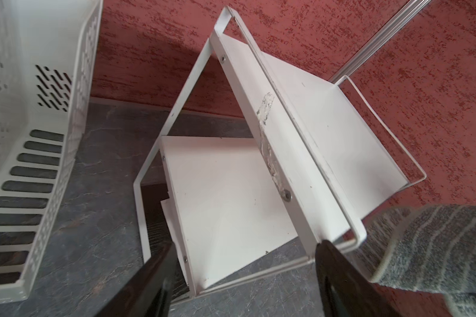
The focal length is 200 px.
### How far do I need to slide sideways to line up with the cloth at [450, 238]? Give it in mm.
Right by 179 mm

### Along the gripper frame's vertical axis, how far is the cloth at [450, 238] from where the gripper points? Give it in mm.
Down by 64 mm

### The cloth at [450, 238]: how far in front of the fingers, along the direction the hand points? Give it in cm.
5.6 cm

